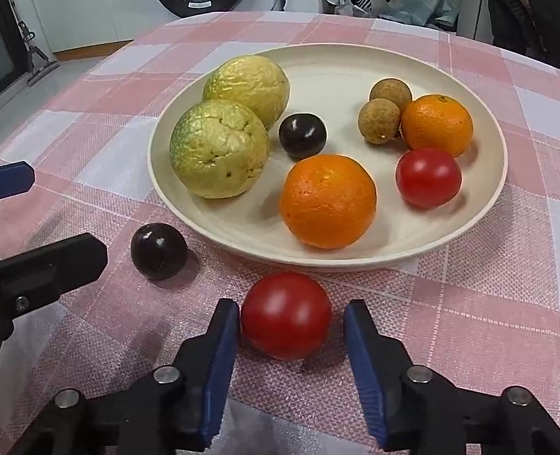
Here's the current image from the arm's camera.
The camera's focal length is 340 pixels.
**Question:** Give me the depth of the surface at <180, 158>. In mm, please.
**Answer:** 142mm

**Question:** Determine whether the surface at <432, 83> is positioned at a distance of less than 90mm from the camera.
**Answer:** No

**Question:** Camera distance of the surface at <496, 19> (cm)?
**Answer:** 57.1cm

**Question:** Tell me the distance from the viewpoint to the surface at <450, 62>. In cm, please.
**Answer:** 26.3cm

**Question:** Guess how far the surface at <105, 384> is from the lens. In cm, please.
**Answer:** 11.9cm

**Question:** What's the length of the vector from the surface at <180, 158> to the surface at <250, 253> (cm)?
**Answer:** 5.6cm

